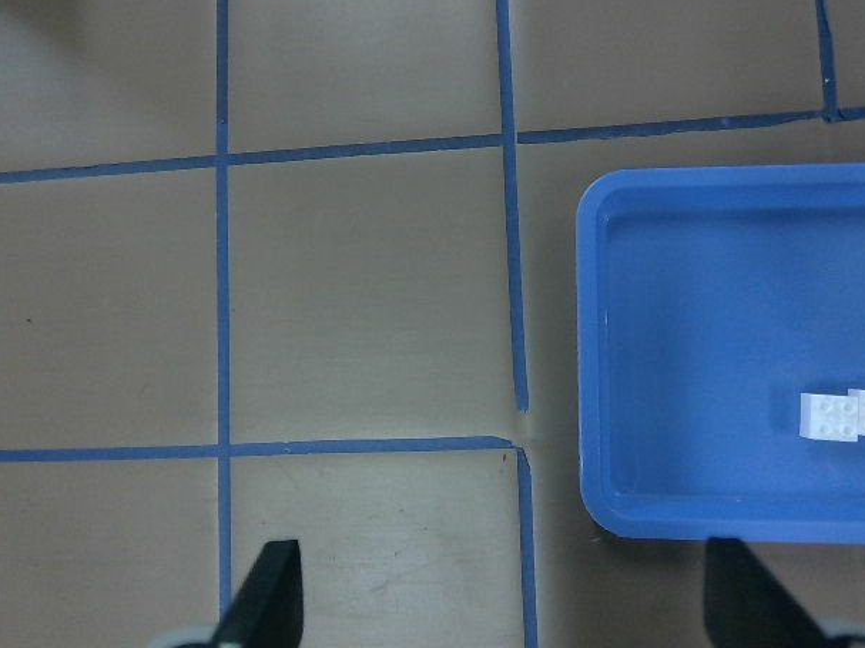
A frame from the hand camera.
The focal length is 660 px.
What lateral correction lines the TCP up with the block near [827, 416]? [metres] Number only. Count left as positive.
-0.251
0.1 meters forward along the gripper axis — would that still leave it short of the block near [827, 416]? Return a boolean.
True
